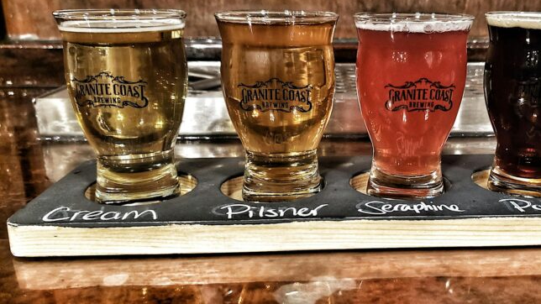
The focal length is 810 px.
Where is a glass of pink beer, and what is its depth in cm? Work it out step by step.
Pixel: (410, 96)
Edges: (403, 197), (417, 13)
Size in pixels = sqrt((417 - 403)^2 + (197 - 13)^2) = 185 px
Physical size ≈ 10.3 cm
Depth = focal length * physical size / size in pixels = 810 * 10.3 / 185 = 45.1 cm
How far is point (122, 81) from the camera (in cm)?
43.5
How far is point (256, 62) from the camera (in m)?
0.435
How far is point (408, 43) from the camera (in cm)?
43.7
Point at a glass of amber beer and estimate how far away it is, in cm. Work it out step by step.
Pixel: (128, 96)
Edges: (116, 9), (141, 199)
Size in pixels = sqrt((141 - 116)^2 + (199 - 9)^2) = 192 px
Physical size ≈ 10.5 cm
Depth = focal length * physical size / size in pixels = 810 * 10.5 / 192 = 44.3 cm
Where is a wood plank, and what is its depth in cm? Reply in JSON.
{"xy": [340, 216], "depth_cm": 42.6}
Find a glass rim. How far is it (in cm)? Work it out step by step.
Pixel: (119, 13)
Edges: (52, 13), (185, 13)
Size in pixels = 185 - 52 = 133 px
Physical size ≈ 7.3 cm
Depth = focal length * physical size / size in pixels = 810 * 7.3 / 133 = 44.5 cm
